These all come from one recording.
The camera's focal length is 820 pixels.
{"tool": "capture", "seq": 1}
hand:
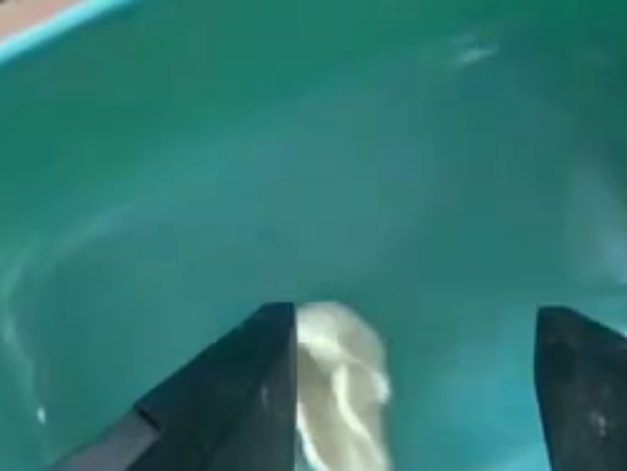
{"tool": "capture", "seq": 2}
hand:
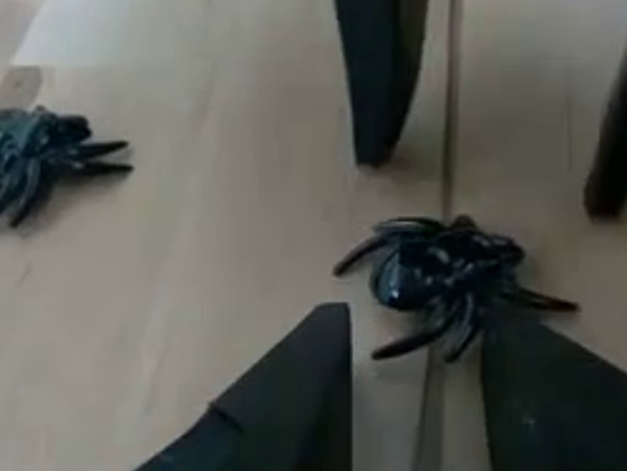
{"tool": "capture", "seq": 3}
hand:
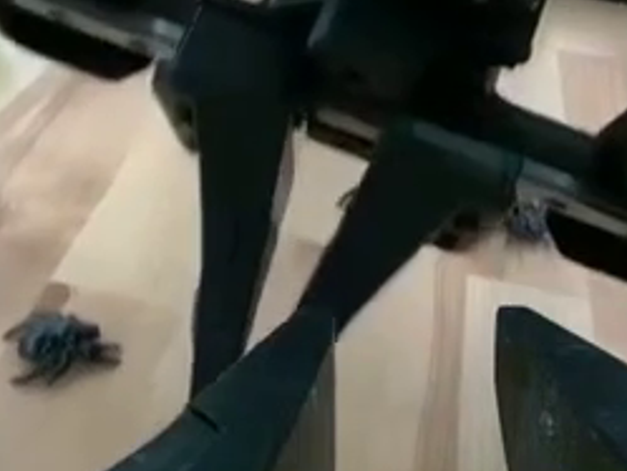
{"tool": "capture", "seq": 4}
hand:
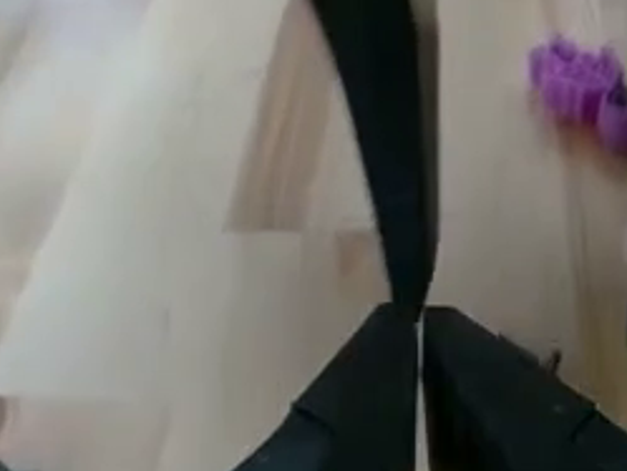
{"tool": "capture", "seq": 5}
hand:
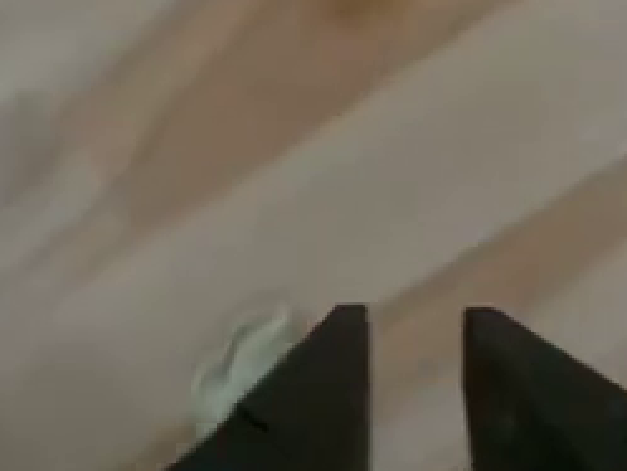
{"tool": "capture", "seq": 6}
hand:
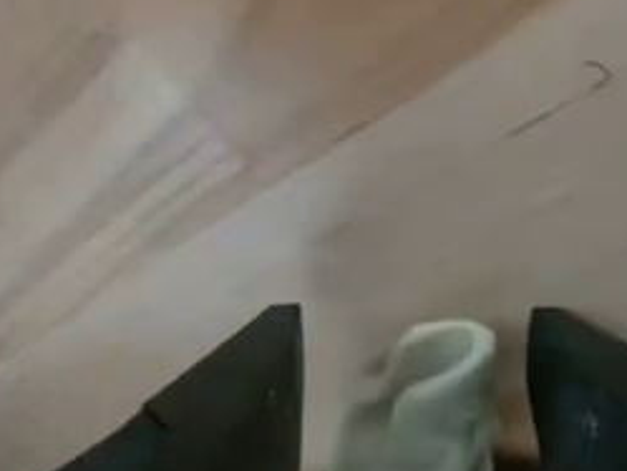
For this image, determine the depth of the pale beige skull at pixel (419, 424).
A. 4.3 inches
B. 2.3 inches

A. 4.3 inches

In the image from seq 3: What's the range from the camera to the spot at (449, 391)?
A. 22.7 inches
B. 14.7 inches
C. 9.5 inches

C. 9.5 inches

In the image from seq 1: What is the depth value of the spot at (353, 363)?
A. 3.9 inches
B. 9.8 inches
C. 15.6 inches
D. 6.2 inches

D. 6.2 inches

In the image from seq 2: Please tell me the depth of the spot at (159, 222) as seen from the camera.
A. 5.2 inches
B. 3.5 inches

A. 5.2 inches

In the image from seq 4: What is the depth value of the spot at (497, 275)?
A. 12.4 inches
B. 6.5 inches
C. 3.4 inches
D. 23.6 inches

B. 6.5 inches

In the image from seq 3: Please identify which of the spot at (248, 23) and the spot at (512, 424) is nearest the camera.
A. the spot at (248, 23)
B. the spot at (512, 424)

B. the spot at (512, 424)

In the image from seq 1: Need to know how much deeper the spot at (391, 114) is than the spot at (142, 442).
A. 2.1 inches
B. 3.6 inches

B. 3.6 inches

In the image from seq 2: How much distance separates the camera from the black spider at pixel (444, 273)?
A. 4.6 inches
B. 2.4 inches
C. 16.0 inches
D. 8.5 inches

A. 4.6 inches

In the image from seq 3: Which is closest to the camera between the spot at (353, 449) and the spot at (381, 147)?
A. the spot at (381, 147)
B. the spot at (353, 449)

A. the spot at (381, 147)

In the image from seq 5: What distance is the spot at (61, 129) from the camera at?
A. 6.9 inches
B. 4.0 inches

A. 6.9 inches

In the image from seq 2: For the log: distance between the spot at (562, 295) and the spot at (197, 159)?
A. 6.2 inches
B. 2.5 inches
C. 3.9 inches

B. 2.5 inches

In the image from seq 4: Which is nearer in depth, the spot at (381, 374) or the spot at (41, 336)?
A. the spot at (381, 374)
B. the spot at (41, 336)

A. the spot at (381, 374)

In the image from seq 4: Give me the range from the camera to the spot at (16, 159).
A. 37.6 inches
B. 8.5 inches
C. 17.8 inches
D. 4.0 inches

B. 8.5 inches

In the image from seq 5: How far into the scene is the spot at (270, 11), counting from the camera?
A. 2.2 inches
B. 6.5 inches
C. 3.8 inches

B. 6.5 inches

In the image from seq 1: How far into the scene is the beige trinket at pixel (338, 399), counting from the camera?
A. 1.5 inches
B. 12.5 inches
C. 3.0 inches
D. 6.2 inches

D. 6.2 inches

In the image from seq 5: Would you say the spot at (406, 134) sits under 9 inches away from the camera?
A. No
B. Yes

B. Yes

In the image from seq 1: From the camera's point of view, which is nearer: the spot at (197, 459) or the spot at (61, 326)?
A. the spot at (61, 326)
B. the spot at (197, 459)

B. the spot at (197, 459)

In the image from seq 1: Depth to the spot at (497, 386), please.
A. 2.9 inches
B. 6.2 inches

B. 6.2 inches

